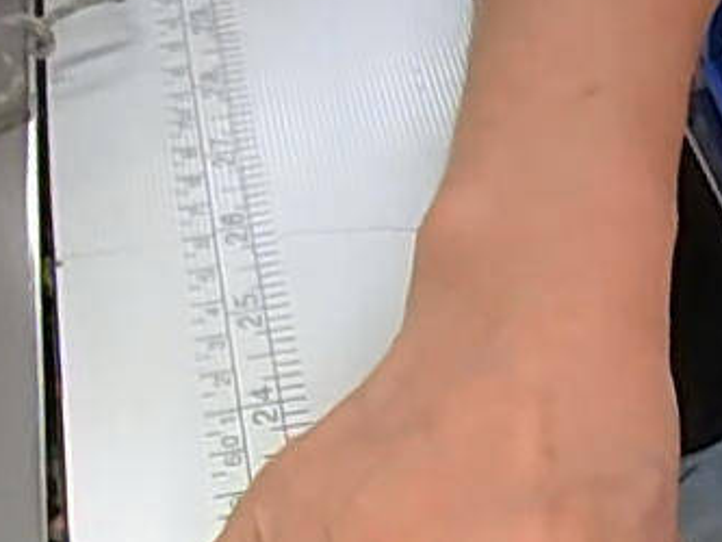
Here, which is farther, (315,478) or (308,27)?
(308,27)

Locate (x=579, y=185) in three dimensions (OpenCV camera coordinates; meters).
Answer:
(0.043, -0.017, 0.243)

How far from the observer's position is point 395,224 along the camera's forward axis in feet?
0.963

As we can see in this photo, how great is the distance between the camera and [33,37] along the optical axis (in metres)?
0.321

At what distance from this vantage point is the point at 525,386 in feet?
0.688

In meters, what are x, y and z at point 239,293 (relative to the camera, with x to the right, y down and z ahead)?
(-0.028, 0.005, 0.284)

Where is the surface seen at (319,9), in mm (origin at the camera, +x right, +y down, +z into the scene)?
(-12, -72, 341)

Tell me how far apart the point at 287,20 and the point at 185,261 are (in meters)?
0.086

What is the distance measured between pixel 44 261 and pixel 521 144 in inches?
4.74

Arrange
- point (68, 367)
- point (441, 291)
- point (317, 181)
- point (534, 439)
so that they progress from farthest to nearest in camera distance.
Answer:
point (317, 181) → point (68, 367) → point (441, 291) → point (534, 439)

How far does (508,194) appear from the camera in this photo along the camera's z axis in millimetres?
243

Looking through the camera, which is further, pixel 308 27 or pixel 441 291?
pixel 308 27

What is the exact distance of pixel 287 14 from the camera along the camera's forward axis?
34.2 cm

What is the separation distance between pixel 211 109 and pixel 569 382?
14.5cm

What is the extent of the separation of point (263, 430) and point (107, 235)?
0.226 feet

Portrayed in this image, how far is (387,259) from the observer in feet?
0.944

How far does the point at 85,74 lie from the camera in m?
0.333

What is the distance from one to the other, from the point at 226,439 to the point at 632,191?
9.8cm

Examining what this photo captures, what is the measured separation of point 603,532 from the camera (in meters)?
0.189

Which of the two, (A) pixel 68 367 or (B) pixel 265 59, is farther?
(B) pixel 265 59

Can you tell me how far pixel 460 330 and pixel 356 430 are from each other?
0.093 ft

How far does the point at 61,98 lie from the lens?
1.072 feet

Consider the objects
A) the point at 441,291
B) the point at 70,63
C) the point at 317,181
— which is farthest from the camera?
the point at 70,63
